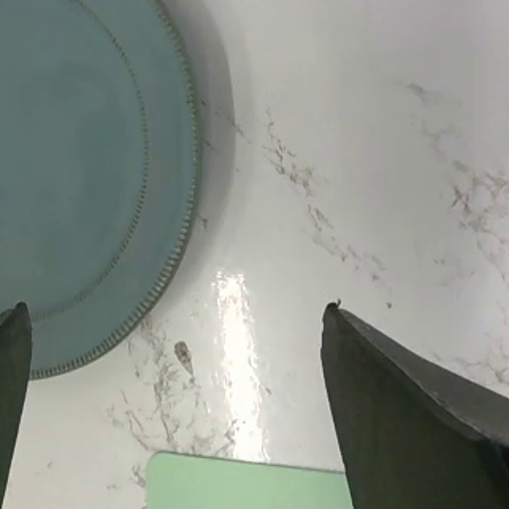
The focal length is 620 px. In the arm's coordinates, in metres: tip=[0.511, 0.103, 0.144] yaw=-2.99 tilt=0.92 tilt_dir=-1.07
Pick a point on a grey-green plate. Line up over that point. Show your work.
Grey-green plate: at (18, 124)
Going straight down, the gripper lands at: (295, 280)
Error right in the picture ≈ -0.132 m
Error up in the picture ≈ 0.073 m
Picture right, in the arm's axes = (cos(yaw), sin(yaw)) = (cos(-2.99), sin(-2.99)) = (-0.989, -0.151)
Picture up, in the arm's axes = (-sin(yaw), cos(yaw)) = (0.151, -0.989)
Move = error right · picture right + error up · picture up = -0.132 · (-0.989, -0.151) + 0.073 · (0.151, -0.989) = (0.142, -0.052) m
Target = tip + move = (0.511, 0.103) + (0.142, -0.052) = (0.653, 0.051) m
Length of the move = √(0.142² + (-0.052)²) = 0.151 m
Lined up already (within 0.02 m)? 0.151 ≥ 0.02, so no
